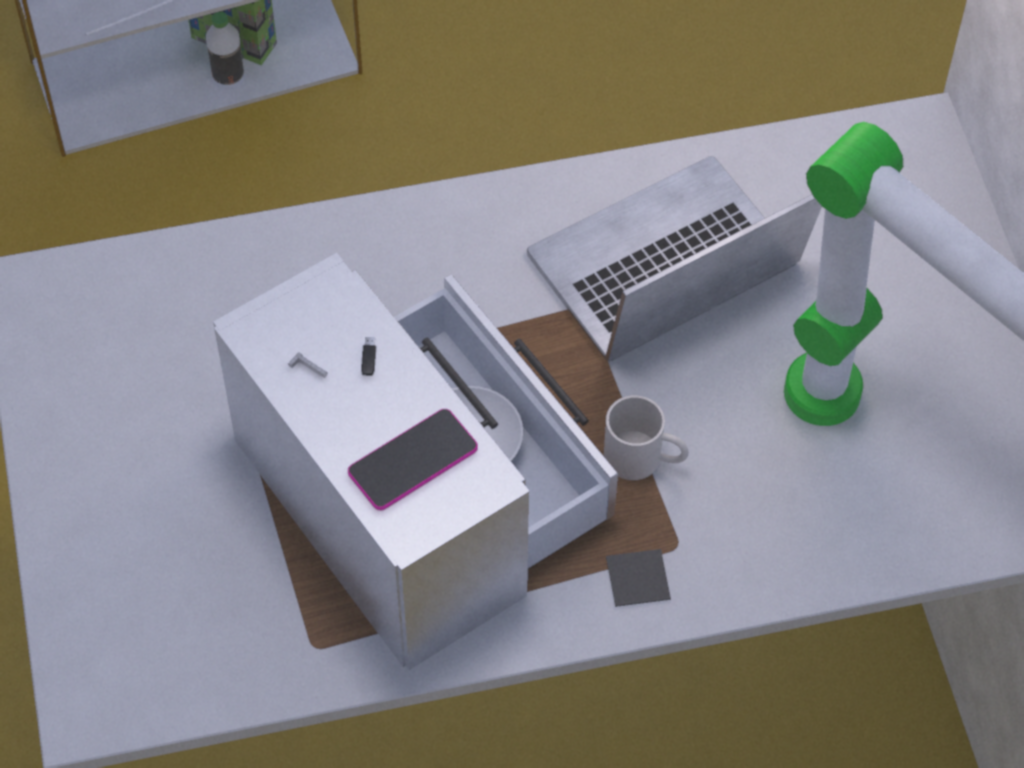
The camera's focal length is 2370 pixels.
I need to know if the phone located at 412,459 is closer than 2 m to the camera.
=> No
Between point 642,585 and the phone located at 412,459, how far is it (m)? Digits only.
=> 0.39
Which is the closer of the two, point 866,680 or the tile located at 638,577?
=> tile located at 638,577
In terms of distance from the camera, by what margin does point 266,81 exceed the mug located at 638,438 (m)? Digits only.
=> 1.51
